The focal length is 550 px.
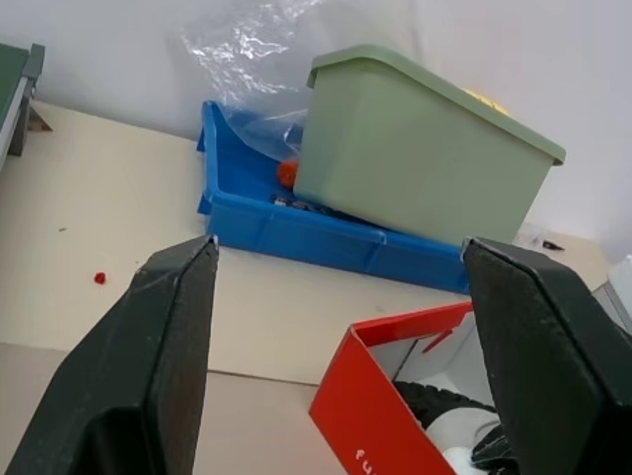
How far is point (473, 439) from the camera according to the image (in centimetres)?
31.0

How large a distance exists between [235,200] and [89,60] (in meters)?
0.28

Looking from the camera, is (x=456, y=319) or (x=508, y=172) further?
(x=508, y=172)

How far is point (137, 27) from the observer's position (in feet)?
1.96

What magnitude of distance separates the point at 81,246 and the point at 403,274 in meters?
0.31

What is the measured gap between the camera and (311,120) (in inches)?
21.80

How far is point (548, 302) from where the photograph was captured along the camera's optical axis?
73mm

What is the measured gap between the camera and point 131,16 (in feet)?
1.93

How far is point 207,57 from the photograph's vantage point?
605 mm

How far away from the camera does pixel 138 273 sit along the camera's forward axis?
7.9cm

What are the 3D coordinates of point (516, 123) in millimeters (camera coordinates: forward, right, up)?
(556, 202, 115)

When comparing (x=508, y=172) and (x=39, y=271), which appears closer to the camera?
(x=39, y=271)

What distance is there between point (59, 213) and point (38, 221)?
2.2 centimetres

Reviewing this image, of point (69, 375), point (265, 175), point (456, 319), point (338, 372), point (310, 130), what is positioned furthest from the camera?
point (265, 175)

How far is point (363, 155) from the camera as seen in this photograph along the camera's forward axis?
50.4 centimetres

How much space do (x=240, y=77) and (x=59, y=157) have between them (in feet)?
0.70

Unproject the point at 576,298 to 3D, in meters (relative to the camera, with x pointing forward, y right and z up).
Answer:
(0.073, 0.034, -0.008)

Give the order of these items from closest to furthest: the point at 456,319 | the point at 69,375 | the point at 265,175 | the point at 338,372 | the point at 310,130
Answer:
1. the point at 69,375
2. the point at 338,372
3. the point at 456,319
4. the point at 310,130
5. the point at 265,175

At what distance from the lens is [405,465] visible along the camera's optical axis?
31.6 cm

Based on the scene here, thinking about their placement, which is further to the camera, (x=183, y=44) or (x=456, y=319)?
(x=183, y=44)

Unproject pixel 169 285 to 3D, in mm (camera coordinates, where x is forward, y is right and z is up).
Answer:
(75, -20, -7)

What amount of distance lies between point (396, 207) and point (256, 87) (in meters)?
0.22

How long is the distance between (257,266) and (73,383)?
1.476ft
